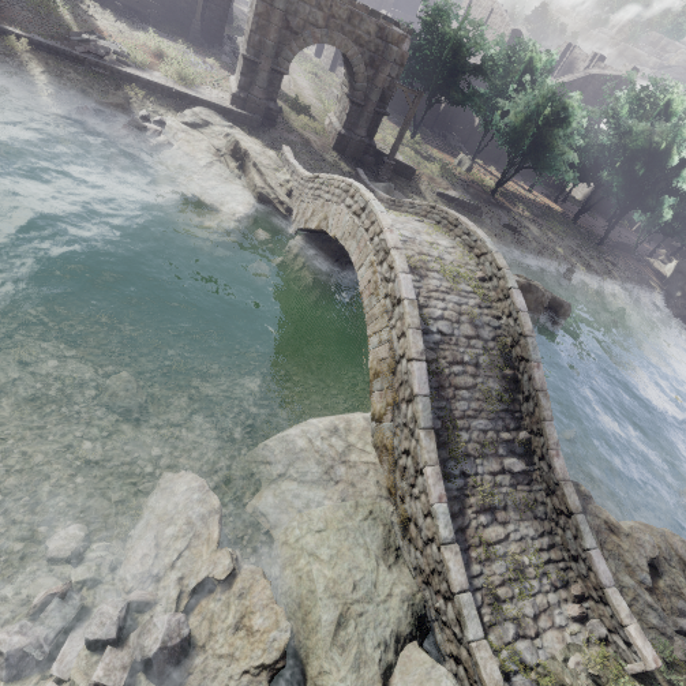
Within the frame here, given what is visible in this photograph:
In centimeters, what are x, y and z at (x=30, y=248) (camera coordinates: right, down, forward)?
(-893, -270, 1268)

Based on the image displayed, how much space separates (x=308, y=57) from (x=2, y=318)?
41248mm

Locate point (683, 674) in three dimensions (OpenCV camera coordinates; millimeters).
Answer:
(7131, 6918, 9071)

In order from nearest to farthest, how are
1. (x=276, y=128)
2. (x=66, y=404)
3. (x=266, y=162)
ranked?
(x=66, y=404) → (x=266, y=162) → (x=276, y=128)

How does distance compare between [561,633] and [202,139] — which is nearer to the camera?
[561,633]

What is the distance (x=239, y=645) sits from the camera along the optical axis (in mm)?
6505

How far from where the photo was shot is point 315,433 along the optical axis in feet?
32.3

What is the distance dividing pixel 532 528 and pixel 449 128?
42652mm

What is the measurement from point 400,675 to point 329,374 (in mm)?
8074

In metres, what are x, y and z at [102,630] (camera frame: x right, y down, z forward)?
(-3.26, 3.91, 6.09)

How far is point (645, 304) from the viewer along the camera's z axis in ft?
119

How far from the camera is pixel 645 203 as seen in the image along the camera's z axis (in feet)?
114

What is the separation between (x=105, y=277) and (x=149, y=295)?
52.2 inches

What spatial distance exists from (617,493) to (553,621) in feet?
30.2

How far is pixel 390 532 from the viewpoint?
8.83 metres

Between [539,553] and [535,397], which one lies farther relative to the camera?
[535,397]

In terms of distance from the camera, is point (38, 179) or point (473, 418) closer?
point (473, 418)

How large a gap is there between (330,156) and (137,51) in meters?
10.0

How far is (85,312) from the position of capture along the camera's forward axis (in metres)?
11.7

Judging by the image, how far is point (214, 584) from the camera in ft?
23.1

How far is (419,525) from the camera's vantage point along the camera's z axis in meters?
8.64

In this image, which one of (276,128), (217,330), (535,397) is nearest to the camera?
(535,397)

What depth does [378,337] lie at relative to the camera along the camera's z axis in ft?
34.7
